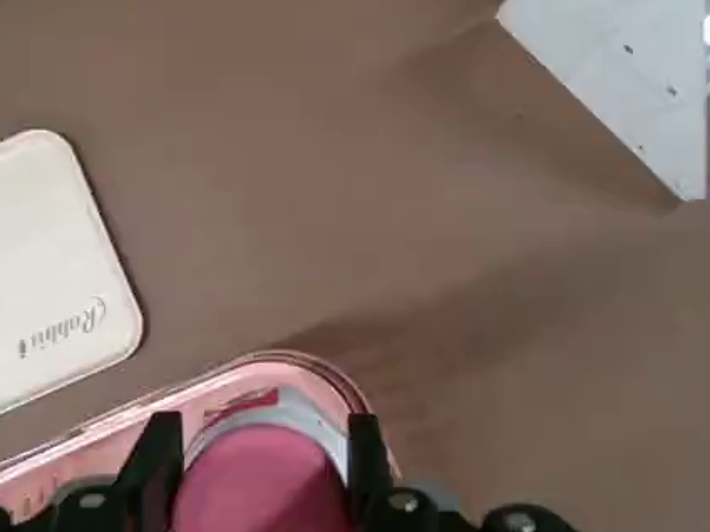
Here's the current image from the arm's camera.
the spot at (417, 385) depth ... 580 millimeters.
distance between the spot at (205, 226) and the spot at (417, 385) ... 233 millimeters.
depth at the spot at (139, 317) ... 559 millimeters.
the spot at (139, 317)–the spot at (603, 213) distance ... 421 millimeters.
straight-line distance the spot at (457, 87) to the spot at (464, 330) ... 217 millimeters.
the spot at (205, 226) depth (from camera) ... 569 millimeters.
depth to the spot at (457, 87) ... 587 millimeters.
